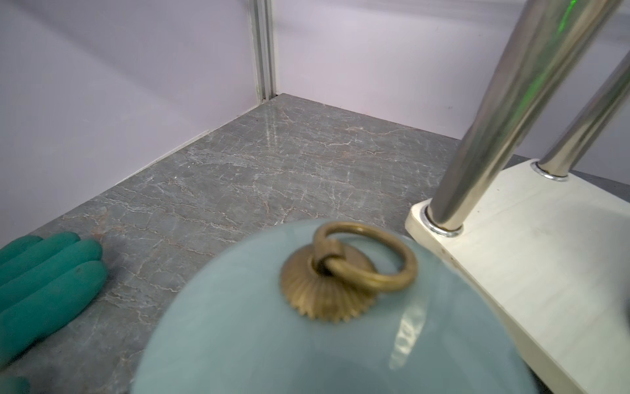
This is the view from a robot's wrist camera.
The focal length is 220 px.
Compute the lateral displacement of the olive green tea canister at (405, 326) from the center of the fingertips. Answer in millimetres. My estimate is 25 mm right.
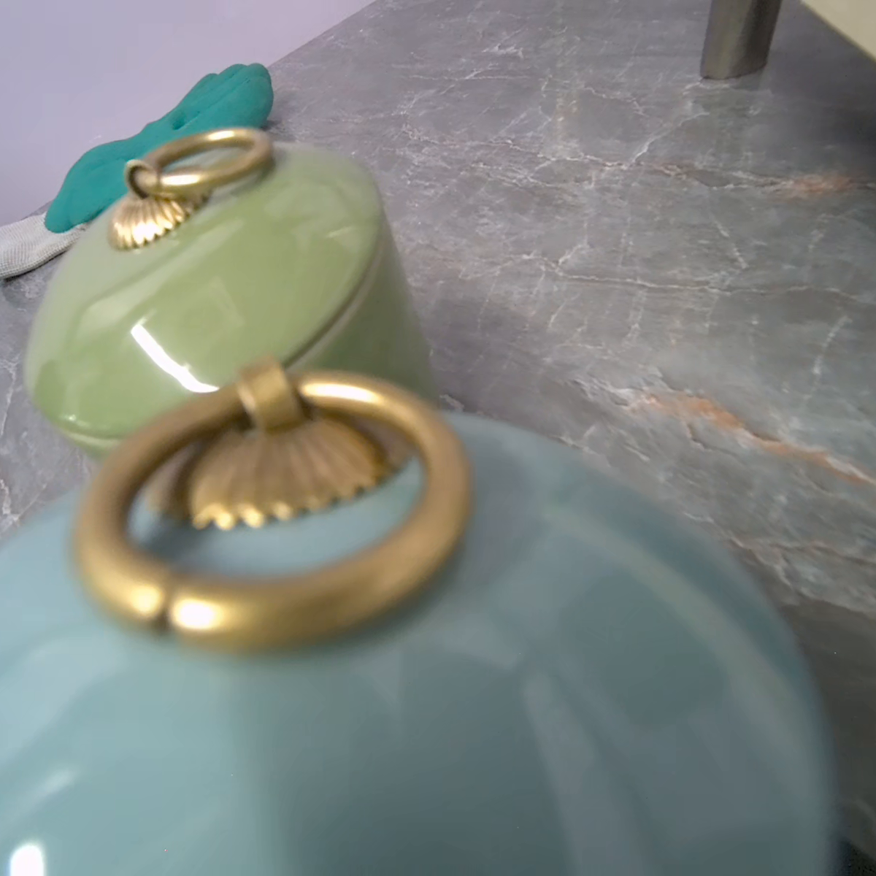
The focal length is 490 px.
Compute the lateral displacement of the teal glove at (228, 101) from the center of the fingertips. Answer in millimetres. My estimate is 102 mm left.
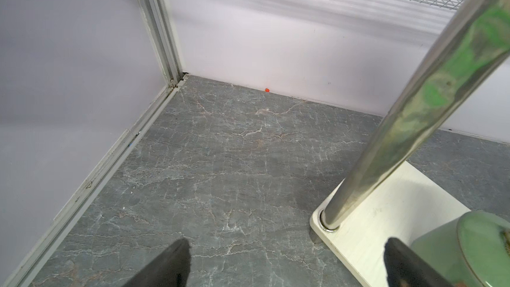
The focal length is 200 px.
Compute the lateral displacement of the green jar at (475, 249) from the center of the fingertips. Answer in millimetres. My estimate is 172 mm right.
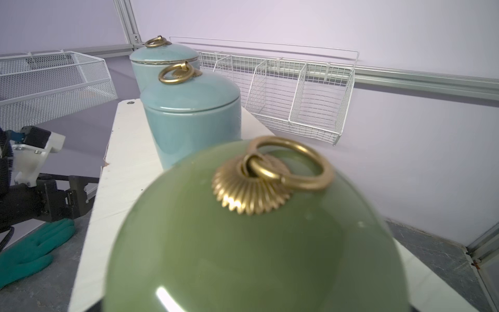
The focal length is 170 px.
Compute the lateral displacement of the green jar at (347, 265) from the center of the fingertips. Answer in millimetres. My estimate is 43 mm right.
